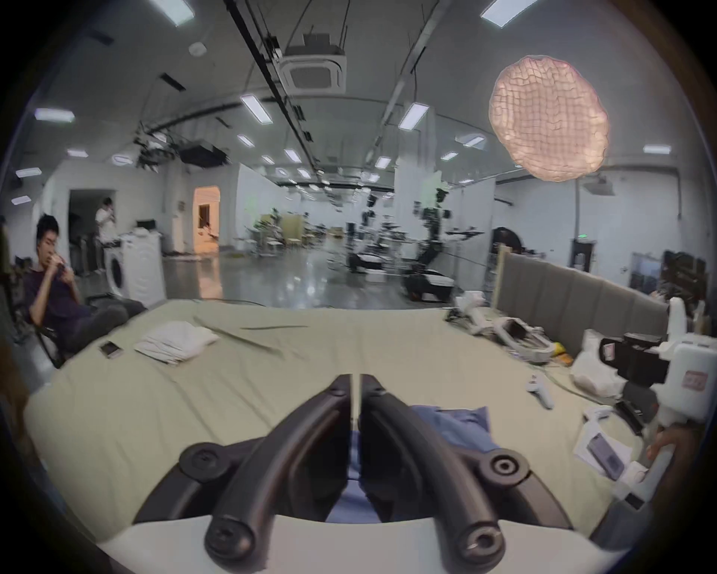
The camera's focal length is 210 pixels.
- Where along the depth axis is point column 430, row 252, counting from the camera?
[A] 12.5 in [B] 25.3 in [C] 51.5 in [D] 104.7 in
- D
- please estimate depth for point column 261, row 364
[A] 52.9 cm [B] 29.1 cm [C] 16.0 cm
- A
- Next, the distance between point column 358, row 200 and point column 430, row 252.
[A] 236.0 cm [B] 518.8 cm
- B
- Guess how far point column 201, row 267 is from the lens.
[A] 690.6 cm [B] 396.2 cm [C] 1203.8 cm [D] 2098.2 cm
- B
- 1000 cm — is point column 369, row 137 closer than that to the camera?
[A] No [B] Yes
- B
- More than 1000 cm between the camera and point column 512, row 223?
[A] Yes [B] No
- B
